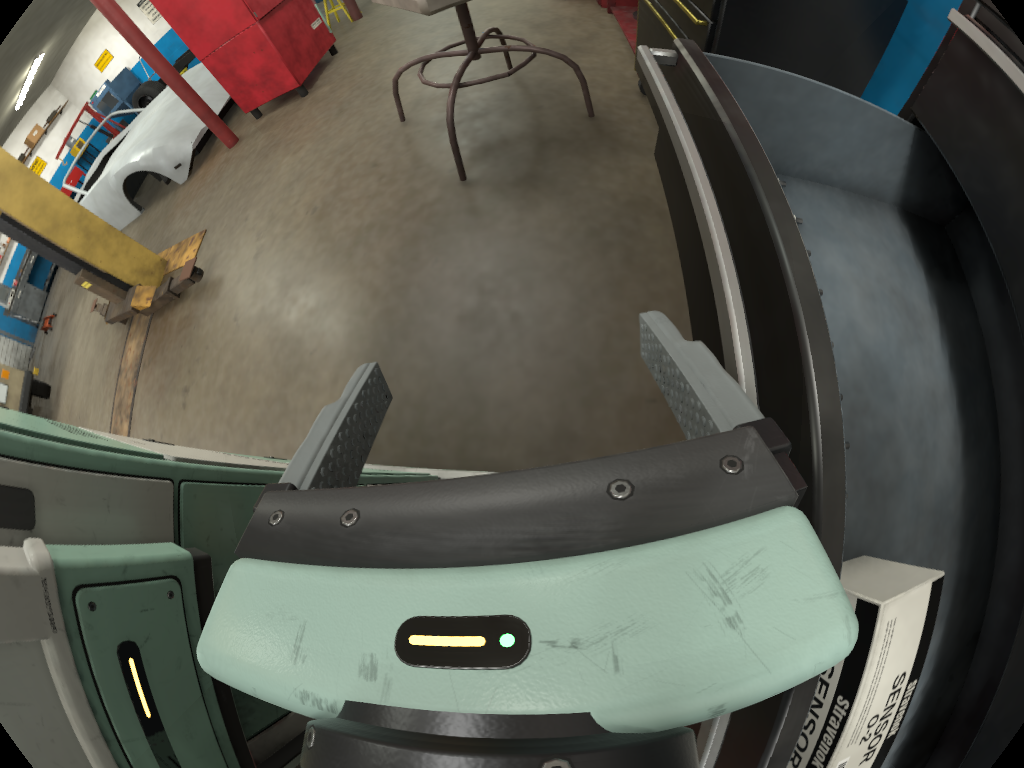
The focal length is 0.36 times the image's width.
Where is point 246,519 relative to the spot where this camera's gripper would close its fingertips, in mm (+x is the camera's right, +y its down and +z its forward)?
(-234, 132, 102)

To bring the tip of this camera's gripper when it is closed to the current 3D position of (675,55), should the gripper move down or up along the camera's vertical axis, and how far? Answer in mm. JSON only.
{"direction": "up", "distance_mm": 216}

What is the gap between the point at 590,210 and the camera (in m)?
1.09

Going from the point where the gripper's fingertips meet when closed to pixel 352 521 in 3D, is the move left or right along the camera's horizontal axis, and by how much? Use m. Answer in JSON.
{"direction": "left", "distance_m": 0.029}

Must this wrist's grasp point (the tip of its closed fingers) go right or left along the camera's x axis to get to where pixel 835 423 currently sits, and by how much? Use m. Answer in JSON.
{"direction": "right", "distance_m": 0.120}

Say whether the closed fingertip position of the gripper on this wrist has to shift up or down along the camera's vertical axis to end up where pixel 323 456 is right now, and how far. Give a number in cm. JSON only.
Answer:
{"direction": "down", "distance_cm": 3.4}

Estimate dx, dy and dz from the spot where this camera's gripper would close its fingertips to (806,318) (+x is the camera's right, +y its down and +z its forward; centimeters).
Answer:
(11.5, -1.4, -4.3)

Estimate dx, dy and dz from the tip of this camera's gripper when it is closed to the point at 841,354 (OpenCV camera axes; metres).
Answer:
(0.267, -0.013, 0.061)

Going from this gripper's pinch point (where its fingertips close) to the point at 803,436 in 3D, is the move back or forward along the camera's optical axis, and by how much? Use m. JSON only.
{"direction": "back", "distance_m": 0.045}

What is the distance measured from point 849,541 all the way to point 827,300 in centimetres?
19.6

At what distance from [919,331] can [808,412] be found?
0.31 meters

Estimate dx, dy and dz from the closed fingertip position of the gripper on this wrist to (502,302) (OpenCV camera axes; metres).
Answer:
(-0.026, -0.226, 0.906)

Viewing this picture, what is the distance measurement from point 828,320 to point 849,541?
0.18 metres

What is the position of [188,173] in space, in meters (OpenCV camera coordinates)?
(-2.486, -1.618, 1.728)

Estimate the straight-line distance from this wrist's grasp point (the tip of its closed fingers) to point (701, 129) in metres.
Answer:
0.19

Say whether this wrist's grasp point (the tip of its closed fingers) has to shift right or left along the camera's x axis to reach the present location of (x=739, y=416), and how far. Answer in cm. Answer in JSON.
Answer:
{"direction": "right", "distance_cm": 5.9}

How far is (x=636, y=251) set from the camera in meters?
1.03

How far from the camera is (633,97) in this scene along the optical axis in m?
1.21

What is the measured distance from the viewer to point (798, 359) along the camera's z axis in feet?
0.36

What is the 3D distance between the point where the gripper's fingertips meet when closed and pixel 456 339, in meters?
0.92
